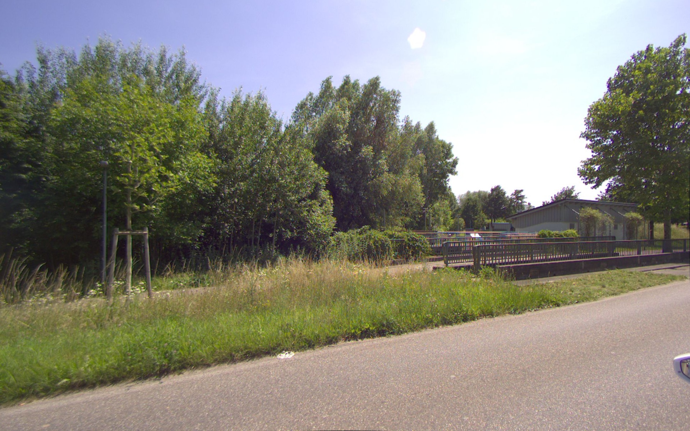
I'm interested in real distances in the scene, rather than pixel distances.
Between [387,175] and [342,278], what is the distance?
20001 millimetres

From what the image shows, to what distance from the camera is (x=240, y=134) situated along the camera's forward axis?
16.9 meters

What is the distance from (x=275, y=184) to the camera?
1808 centimetres

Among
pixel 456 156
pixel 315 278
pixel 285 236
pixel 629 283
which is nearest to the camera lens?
pixel 315 278

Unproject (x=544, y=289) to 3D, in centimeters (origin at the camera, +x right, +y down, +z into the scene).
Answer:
(417, 145, 749)

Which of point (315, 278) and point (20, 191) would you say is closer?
point (315, 278)

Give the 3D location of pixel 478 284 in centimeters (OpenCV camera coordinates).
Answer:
(292, 142, 786)

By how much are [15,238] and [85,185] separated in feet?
21.2

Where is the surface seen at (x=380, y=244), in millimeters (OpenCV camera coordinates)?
(1706, 1288, 18174)

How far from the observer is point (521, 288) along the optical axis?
23.8 feet

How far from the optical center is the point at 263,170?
16.2 m

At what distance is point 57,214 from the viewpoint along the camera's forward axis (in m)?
12.6

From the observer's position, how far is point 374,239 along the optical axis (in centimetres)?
1823

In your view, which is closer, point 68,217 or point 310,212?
point 68,217

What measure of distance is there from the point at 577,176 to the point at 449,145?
2204 cm

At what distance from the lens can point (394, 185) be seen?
1117 inches

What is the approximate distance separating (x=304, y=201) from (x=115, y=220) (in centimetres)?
814

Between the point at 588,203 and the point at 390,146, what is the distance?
65.9ft

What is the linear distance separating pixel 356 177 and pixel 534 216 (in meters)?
17.1

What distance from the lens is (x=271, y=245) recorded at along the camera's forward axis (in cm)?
1779

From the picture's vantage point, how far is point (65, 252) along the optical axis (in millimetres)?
16451

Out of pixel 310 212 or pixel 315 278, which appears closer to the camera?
pixel 315 278

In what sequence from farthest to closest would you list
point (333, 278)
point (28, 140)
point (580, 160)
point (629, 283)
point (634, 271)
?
point (580, 160)
point (28, 140)
point (634, 271)
point (629, 283)
point (333, 278)
